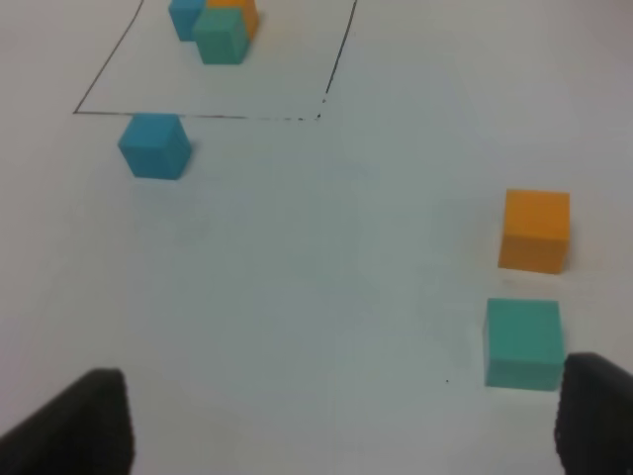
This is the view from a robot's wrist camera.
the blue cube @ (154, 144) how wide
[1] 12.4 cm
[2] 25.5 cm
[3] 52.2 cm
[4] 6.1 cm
4
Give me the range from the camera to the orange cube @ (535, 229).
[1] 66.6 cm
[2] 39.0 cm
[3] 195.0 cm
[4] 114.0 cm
2
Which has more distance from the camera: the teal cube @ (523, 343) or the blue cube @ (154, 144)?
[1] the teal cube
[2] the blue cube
2
